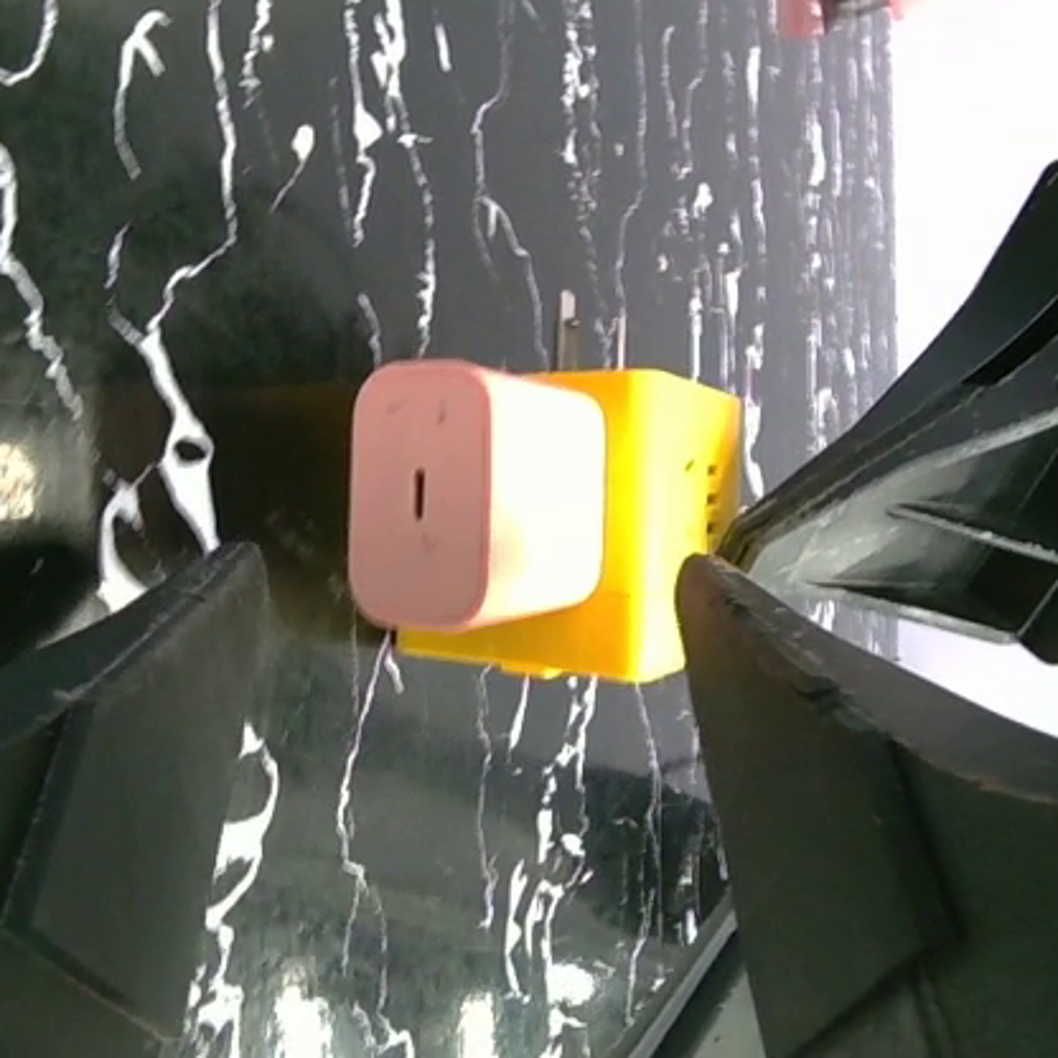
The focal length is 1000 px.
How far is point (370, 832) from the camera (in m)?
0.208
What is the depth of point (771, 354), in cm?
47.3
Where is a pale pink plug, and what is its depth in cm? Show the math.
Location: (476, 461)
Endpoints: (476, 367), (476, 624)
Size in the image = 624 − 367 = 257 px
True size ≈ 4.0 cm
Distance = focal length × true size / size in the image = 1000 × 4.0 / 257 = 15.6 cm
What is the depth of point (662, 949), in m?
0.352
